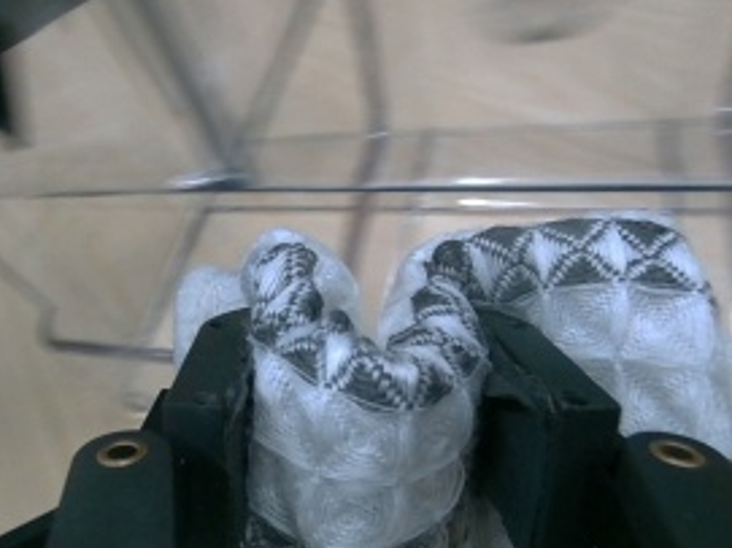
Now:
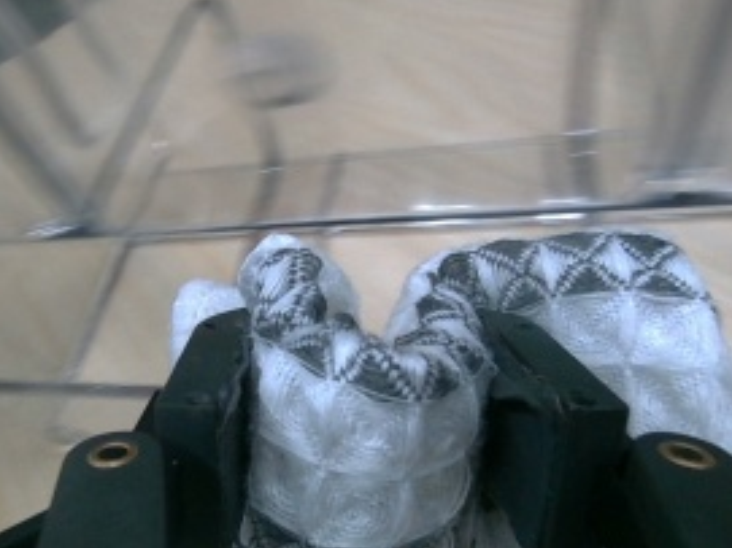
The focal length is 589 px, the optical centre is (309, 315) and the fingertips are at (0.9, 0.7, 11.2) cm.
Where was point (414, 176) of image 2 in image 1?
[506, 153]
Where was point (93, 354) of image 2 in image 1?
[168, 320]
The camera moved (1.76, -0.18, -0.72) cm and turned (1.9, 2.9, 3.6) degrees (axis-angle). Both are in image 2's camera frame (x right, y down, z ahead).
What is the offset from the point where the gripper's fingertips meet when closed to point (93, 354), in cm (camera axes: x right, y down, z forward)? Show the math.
In image 1: (168, 320)
Lens distortion: small
Corrected for the turn = (168, 320) rotated by (-1.9, -2.9, -3.6) degrees = (137, 350)
Parallax in x = 137 - 93 = 44 px
Pixels from centre = 137 - 309 = -172 px
Depth = (focal length × move right - pixels from centre × move ahead) / parallax = (589 × 1.76 - (-172) × (-0.72)) / 44 = (1036.64 - 123.84) / 44 = 912.8 / 44 = 20.7 cm
Right of the camera = (x - centre x) × depth / focal length = (93 - 309) × 20.7 / 589 = -7.6 cm
Down from the camera = (y - centre y) × depth / focal length = (354 - 315) × 20.7 / 589 = 1.4 cm
From the fingertips = (right, down, depth) - fingertips = (-7.6, 1.4, 20.7) - (0.9, 0.7, 11.2) = (-8.5, 0.7, 9.5) cm
Would the fingertips close on that exact spot? no
